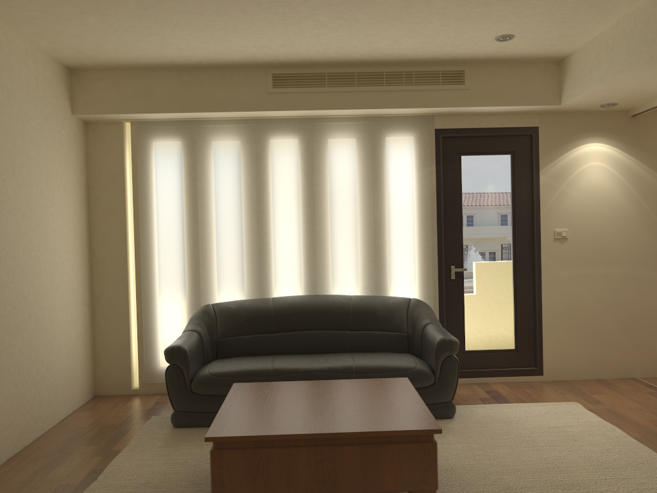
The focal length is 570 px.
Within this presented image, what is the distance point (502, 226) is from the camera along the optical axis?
5556mm

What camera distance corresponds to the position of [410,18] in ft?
13.3

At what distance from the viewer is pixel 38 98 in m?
4.45

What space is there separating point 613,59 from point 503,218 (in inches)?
69.6

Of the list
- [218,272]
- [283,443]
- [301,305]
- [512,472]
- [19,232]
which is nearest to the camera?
[283,443]

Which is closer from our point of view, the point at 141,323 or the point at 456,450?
the point at 456,450

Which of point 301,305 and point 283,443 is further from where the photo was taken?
point 301,305

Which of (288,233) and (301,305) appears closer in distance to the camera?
(301,305)

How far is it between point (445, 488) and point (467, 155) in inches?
129

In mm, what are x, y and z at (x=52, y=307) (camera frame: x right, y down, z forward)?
(-2229, 495, 4593)

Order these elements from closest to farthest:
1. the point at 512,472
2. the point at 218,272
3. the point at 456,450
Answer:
the point at 512,472 < the point at 456,450 < the point at 218,272

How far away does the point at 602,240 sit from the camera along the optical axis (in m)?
5.53

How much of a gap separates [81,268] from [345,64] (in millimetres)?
3030

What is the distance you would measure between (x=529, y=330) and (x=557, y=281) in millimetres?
552

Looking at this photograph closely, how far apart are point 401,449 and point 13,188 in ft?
10.5

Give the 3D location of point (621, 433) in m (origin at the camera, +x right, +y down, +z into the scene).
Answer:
(2.09, 1.33, 4.06)

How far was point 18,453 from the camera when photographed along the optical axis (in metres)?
3.98

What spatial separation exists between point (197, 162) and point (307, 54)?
4.82 ft

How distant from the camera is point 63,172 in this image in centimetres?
486

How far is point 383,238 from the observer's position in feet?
17.9

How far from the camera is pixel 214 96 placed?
511 centimetres

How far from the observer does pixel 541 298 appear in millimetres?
5527

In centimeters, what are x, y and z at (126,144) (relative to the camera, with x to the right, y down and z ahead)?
(-194, -98, 546)
